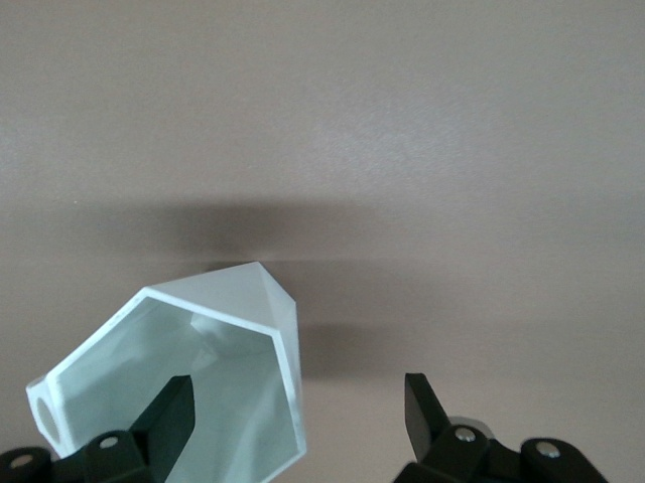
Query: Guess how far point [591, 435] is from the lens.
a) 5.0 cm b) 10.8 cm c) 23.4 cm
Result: c
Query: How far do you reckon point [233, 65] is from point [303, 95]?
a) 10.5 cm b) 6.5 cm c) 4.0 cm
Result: c
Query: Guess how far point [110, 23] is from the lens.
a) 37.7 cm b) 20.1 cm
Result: b
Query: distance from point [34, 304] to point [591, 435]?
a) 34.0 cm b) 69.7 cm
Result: a
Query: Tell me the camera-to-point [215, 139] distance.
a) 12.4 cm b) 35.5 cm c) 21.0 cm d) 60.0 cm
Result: c
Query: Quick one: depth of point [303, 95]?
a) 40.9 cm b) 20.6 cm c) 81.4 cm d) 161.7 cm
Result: b
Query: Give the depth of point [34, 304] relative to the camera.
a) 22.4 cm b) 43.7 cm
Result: a
